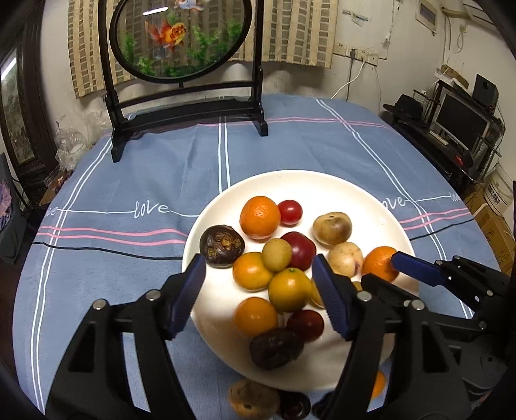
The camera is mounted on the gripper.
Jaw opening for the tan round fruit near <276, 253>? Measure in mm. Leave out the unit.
24
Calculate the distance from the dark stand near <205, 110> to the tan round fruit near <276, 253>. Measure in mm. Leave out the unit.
385
